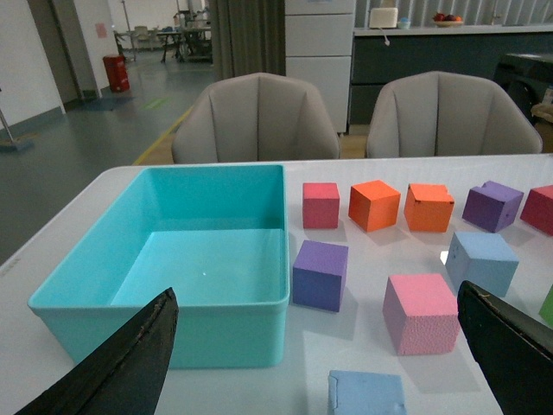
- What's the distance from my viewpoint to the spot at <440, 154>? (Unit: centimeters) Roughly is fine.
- roughly 100 centimeters
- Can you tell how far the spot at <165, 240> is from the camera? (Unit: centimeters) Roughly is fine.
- roughly 57 centimeters
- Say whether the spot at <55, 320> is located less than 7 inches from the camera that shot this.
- no
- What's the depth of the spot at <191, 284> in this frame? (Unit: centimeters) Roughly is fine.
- roughly 48 centimeters
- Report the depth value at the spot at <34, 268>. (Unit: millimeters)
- roughly 516 millimeters
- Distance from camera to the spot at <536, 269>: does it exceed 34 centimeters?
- yes
